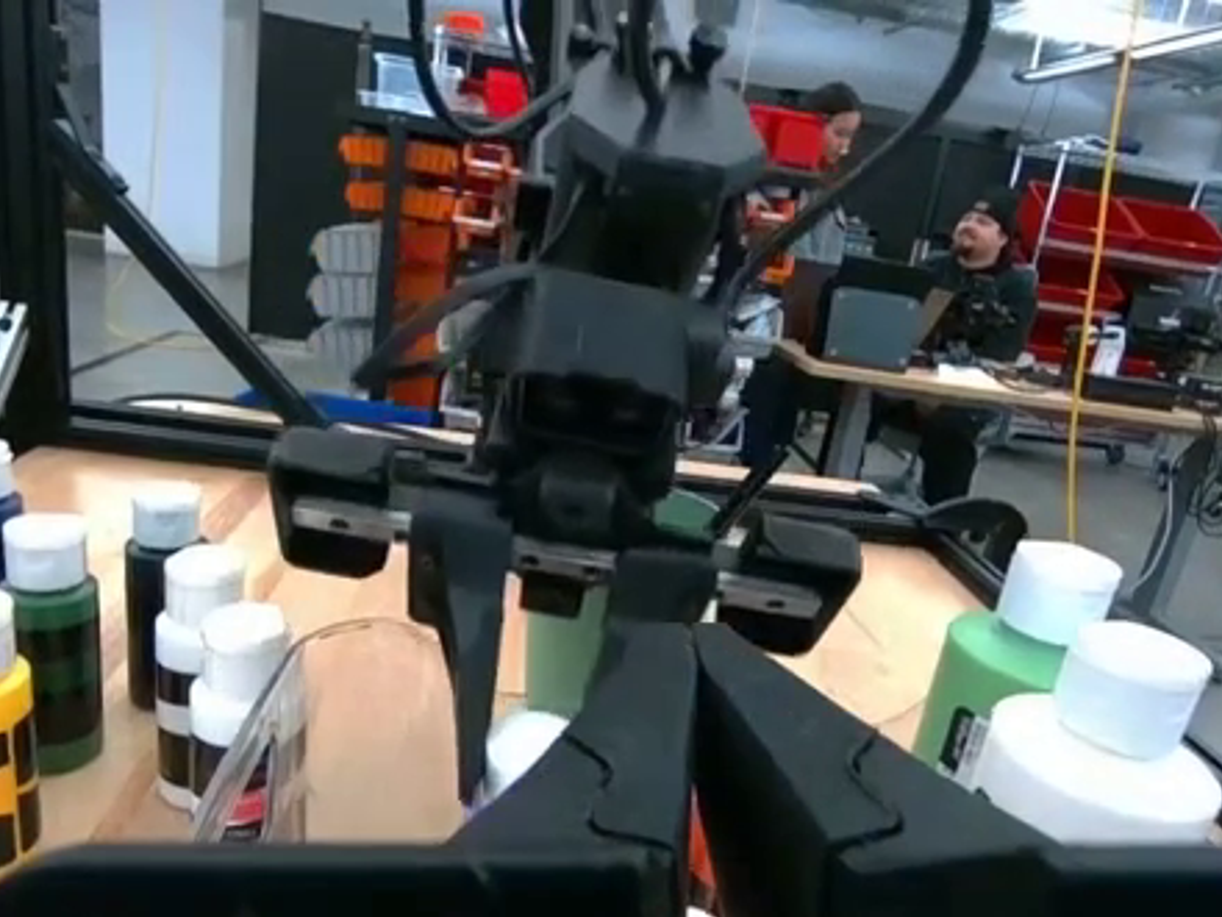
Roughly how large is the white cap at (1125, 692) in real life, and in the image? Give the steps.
Actual span: about 3.1 cm
Endpoints: (1103, 745), (1154, 628)
Span in the image = sqrt((1154 - 1103)^2 + (745 - 628)^2) = 128 px
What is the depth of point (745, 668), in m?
0.089
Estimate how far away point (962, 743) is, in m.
0.253
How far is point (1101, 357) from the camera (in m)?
2.505
